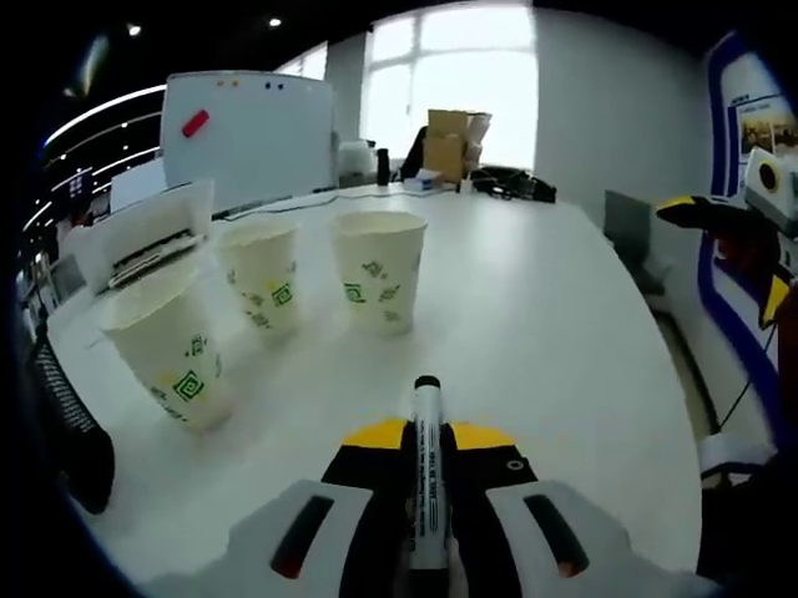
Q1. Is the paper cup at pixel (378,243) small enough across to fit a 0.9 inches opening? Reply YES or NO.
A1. NO.

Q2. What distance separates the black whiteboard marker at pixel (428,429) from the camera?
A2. 10.7 centimetres.

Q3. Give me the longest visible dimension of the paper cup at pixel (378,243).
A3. 9.8 centimetres.

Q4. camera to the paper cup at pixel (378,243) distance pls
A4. 15.5 centimetres.

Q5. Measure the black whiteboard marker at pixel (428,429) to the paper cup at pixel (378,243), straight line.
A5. 10.7 centimetres.

